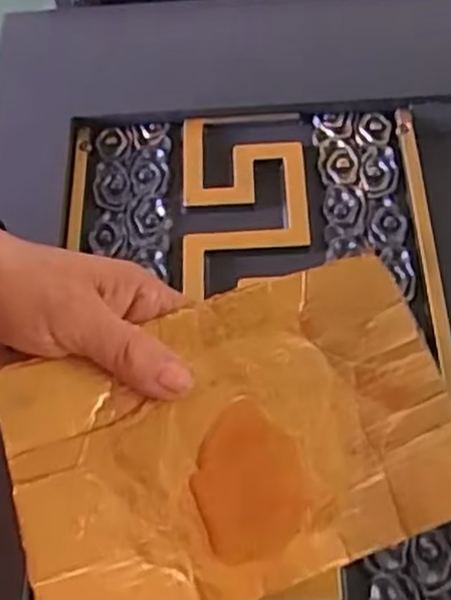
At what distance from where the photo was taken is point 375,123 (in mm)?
589

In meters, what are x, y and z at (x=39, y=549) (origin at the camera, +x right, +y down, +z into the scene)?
(-0.067, 0.089, 0.292)

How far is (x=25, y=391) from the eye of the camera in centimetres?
31.1

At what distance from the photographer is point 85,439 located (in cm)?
31.1

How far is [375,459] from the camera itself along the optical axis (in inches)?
12.00

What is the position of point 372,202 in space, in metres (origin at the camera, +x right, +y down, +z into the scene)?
(0.110, -0.074, 0.565)

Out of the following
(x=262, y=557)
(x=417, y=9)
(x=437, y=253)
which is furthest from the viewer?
(x=417, y=9)

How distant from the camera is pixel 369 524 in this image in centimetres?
29.5

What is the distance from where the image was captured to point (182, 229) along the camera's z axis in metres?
0.566

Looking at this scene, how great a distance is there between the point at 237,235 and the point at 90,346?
26.7cm

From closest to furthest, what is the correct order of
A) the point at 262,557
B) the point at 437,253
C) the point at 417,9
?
the point at 262,557, the point at 437,253, the point at 417,9

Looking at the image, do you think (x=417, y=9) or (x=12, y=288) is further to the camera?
(x=417, y=9)

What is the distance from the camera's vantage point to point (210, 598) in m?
0.290

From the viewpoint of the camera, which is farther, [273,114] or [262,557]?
[273,114]

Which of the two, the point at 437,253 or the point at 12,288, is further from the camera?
the point at 437,253

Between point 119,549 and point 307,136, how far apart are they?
1.269 ft

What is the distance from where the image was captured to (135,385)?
0.313 m

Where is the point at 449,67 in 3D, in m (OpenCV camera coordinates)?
(0.202, -0.209, 0.665)

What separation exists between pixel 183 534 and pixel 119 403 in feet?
0.185

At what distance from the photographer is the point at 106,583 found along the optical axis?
0.290 meters

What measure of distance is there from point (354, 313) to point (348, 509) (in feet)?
0.248

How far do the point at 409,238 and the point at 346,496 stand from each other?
0.296 metres

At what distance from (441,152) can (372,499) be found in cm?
35.5
